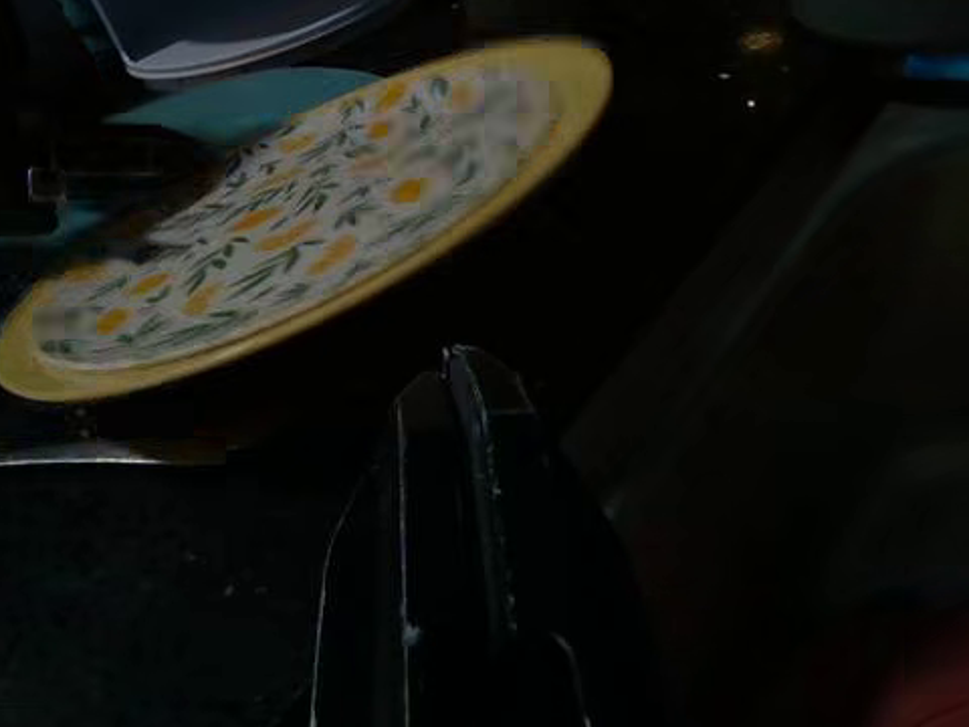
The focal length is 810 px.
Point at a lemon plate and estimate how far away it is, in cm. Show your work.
Pixel: (317, 217)
Opposite edges: (4, 386), (607, 58)
Span in pixels = sqrt((607 - 4)^2 + (386 - 58)^2) = 686 px
True span ≈ 21.1 cm
Depth = focal length * true span / span in pixels = 810 * 21.1 / 686 = 24.9 cm
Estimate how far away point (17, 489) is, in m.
0.23
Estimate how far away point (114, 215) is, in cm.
33.1
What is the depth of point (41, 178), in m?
0.30
